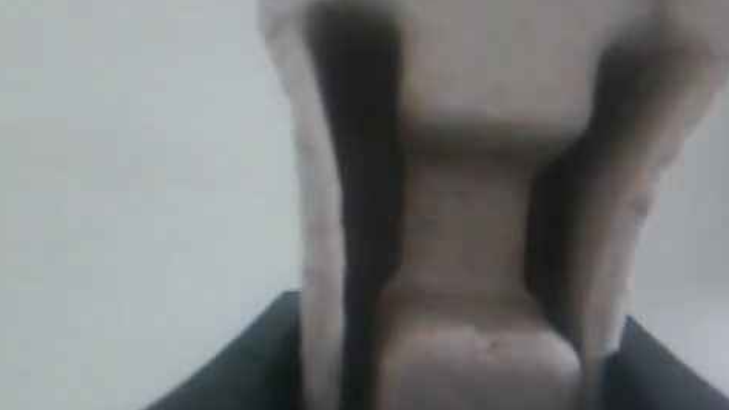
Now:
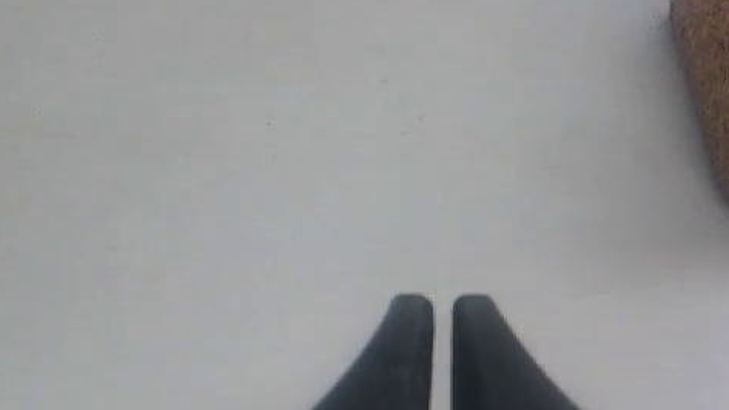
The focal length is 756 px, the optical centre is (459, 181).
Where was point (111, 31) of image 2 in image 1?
out of view
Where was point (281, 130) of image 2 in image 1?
[259, 147]
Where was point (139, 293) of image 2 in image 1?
[75, 393]
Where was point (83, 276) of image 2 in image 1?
out of view
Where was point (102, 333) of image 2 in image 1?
out of view
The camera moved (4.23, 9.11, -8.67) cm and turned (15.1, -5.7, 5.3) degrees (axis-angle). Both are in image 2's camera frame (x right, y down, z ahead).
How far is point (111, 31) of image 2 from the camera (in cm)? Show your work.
In image 1: out of view, so can't triangulate
Depth ≈ 36.0 cm
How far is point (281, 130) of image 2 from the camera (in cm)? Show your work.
In image 1: (259, 147)
Lens distortion: small
Without the rotation = (259, 147) rotated by (-15.1, 5.7, -5.3) degrees = (341, 363)
Disparity in y = 363 - 130 = 233 px
Pixels from centre = 363 - 181 = 182 px
Depth = (focal length × move down - pixels from centre × move ahead) / disparity = (756 × 9.11 - 182 × (-8.67)) / 233 = (6887.16 - (-1577.94)) / 233 = 8465.1 / 233 = 36.3 cm
